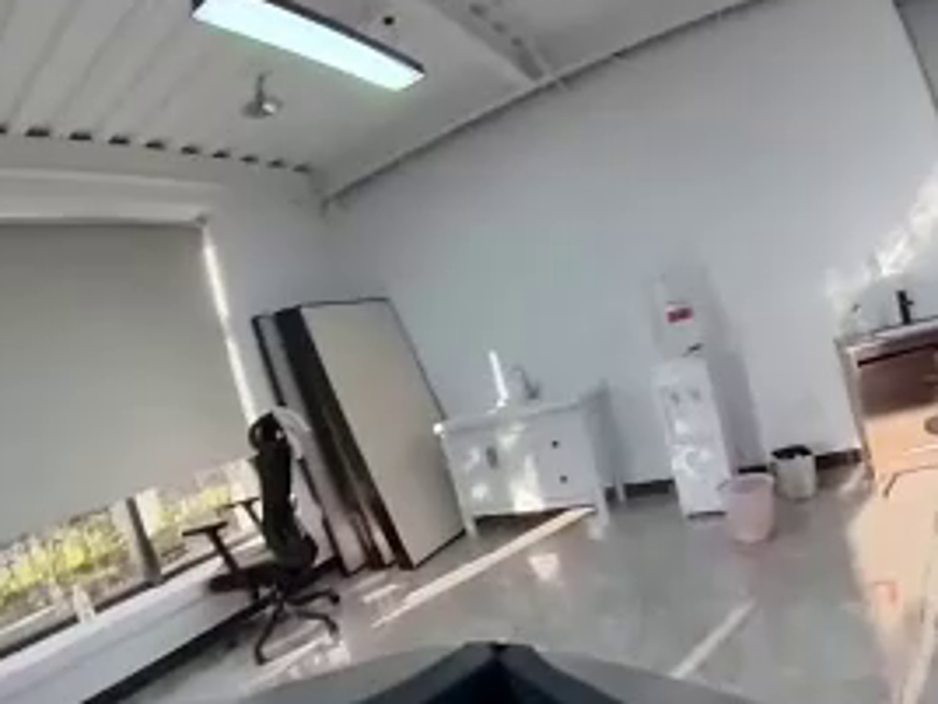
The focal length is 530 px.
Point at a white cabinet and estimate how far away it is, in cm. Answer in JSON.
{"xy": [530, 446], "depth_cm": 327.7}
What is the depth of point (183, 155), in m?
2.990
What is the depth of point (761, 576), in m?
2.059
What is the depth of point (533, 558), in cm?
295.5
